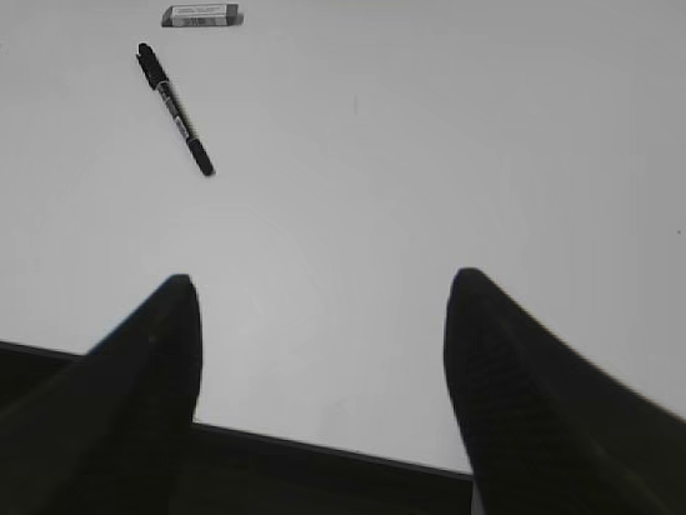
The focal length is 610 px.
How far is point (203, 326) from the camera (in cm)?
36.1
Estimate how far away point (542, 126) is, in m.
0.424
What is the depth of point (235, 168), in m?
0.423
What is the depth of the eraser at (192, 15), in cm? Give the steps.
True size ≈ 6.2 cm
Opposite edges: (162, 17), (237, 14)
Apparent size = √((237 − 162)² + (17 − 14)²) = 75 px
Depth = focal length × true size ÷ apparent size = 610 × 6.2 ÷ 75 = 50.4 cm
